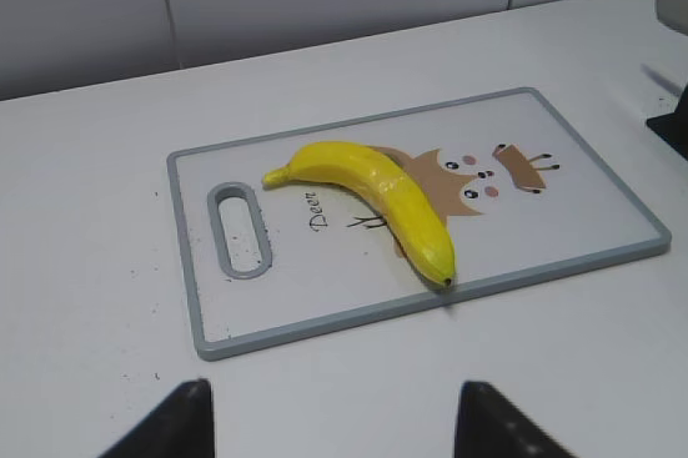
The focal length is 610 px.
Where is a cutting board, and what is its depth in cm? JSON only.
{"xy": [287, 263], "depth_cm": 45.7}
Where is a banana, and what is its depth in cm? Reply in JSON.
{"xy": [353, 166], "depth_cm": 48.5}
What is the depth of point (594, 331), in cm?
41.5
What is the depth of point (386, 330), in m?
0.421
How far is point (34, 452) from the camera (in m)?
0.368
